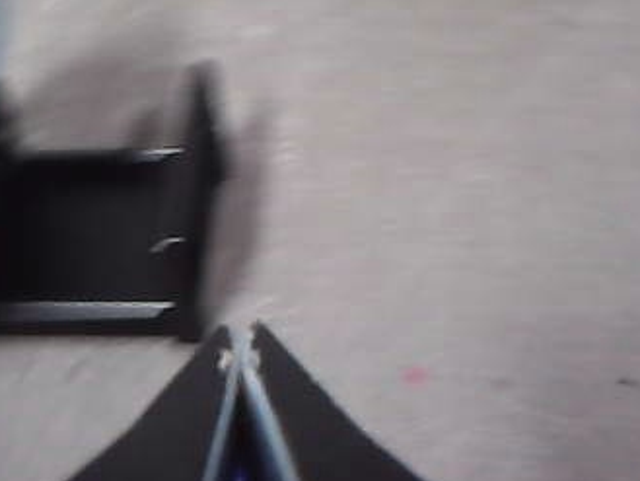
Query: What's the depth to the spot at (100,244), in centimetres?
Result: The estimated depth of the spot at (100,244) from the camera is 45.5 centimetres.
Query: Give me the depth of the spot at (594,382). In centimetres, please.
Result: From the lens, the spot at (594,382) is about 39.7 centimetres away.
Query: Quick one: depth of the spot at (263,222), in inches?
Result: Relative to the camera, the spot at (263,222) sits at a depth of 18.3 inches.
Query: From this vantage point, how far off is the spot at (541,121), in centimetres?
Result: The depth of the spot at (541,121) is 49.4 centimetres.
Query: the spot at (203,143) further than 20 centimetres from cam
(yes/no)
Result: Yes
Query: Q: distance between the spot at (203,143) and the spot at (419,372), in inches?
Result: Measured in 3D, the distance from the spot at (203,143) to the spot at (419,372) is 5.8 inches.
